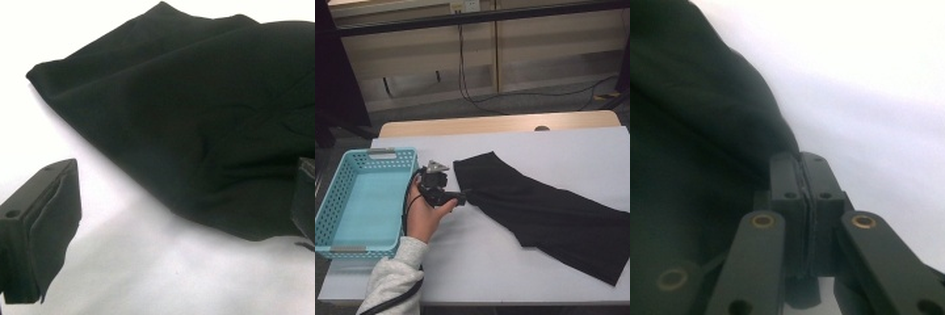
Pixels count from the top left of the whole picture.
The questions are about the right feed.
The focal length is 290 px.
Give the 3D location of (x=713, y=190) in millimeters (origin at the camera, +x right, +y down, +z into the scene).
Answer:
(-42, 19, 157)

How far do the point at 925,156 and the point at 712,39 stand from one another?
148 millimetres

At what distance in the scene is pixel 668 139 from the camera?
16.4 cm

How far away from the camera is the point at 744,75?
17.4 cm

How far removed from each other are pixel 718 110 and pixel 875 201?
0.100 metres

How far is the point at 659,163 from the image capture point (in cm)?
15.9

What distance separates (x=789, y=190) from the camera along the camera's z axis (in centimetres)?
8.5

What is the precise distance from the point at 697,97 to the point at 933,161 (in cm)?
13.9

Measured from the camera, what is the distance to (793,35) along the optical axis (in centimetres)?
20.4

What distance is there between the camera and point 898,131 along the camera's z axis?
6.64 inches

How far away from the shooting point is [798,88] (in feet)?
0.602

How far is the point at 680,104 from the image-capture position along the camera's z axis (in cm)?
16.4

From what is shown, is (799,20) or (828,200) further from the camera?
(799,20)

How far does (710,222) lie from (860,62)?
5.49 inches

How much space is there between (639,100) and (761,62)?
8.3 centimetres

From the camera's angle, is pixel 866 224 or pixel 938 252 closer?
pixel 866 224

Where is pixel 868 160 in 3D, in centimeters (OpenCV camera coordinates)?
(4.4, 0.2, 16.1)

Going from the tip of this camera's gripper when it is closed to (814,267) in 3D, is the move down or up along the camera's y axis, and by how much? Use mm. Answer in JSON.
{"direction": "down", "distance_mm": 23}

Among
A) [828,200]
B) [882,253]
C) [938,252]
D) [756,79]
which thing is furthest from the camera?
[756,79]

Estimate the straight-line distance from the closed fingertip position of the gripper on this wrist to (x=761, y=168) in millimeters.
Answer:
47

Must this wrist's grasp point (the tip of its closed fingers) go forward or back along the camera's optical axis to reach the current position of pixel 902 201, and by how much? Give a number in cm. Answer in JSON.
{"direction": "forward", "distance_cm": 3.7}

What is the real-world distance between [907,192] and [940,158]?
0.029 meters

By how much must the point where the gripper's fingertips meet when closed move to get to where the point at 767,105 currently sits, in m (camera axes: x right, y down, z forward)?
(-0.014, -0.039, 0.053)

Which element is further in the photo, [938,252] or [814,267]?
[938,252]

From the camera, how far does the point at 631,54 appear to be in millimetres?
177

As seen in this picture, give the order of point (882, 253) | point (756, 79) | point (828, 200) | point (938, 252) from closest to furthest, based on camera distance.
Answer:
1. point (882, 253)
2. point (828, 200)
3. point (938, 252)
4. point (756, 79)

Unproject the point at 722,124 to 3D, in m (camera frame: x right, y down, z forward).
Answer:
(-0.037, -0.019, 0.161)
